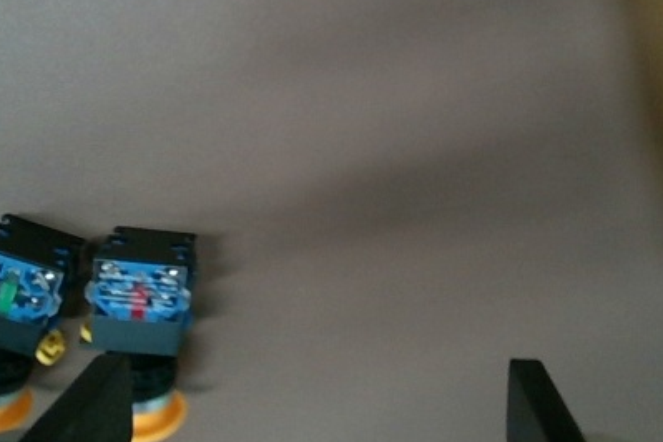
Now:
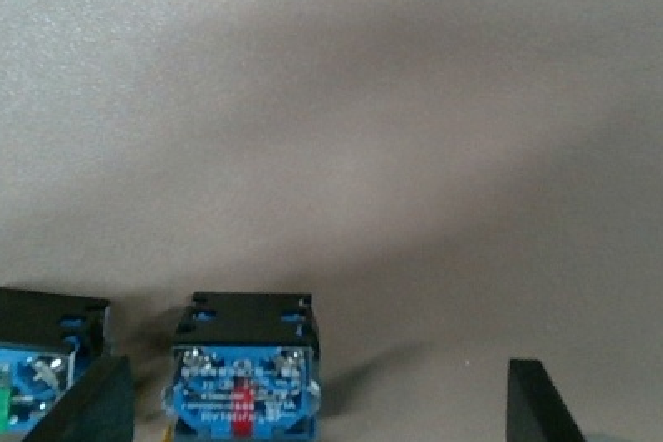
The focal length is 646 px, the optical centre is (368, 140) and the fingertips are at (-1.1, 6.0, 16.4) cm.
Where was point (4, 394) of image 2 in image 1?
[12, 288]
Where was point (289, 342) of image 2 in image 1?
[172, 263]
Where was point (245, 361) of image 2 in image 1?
[141, 272]
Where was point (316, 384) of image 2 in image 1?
[188, 291]
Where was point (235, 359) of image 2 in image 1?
[135, 271]
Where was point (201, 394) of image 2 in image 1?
[112, 291]
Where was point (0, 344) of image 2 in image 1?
[16, 257]
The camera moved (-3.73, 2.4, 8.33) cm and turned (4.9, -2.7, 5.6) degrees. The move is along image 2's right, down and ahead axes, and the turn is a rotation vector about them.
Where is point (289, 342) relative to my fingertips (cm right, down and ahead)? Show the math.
Same point in image 1: (172, 263)
Lens distortion: small
Without the rotation = (172, 263) rotated by (-4.9, 2.7, -5.6) degrees = (217, 337)
Disparity in x = 217 - 289 = -72 px
Pixels from centre = 217 - 368 = -151 px
Depth = (focal length · move right - pixels from centre · move ahead) / disparity = (646 · (-3.73) - (-151) · 8.33) / (-72) = (-2409.58 - (-1257.83)) / (-72) = -1151.75 / (-72) = 16.0 cm
Right of the camera = (x - centre x) · depth / focal length = (289 - 368) · 16.0 / 646 = -2.0 cm
Down from the camera = (y - centre y) · depth / focal length = (342 - 140) · 16.0 / 646 = 5.0 cm
From the fingertips = (right, down, depth) - fingertips = (-2.0, 5.0, 16.0) - (-1.1, 6.0, 16.4) = (-0.9, -1.0, -0.4) cm
Between the fingers? yes
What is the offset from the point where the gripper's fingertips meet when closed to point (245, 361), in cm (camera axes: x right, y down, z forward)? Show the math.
Same point in image 1: (141, 272)
Lens distortion: small
Without the rotation = (141, 272) rotated by (-4.9, 2.7, -5.6) degrees = (187, 349)
Disparity in x = 187 - 245 = -58 px
Pixels from centre = 187 - 368 = -181 px
Depth = (focal length · move right - pixels from centre · move ahead) / disparity = (646 · (-3.73) - (-181) · 8.33) / (-58) = (-2409.58 - (-1507.73)) / (-58) = -901.85 / (-58) = 15.5 cm
Right of the camera = (x - centre x) · depth / focal length = (245 - 368) · 15.5 / 646 = -3.0 cm
Down from the camera = (y - centre y) · depth / focal length = (361 - 140) · 15.5 / 646 = 5.3 cm
From the fingertips = (right, down, depth) - fingertips = (-3.0, 5.3, 15.5) - (-1.1, 6.0, 16.4) = (-1.9, -0.7, -0.9) cm
Between the fingers? yes
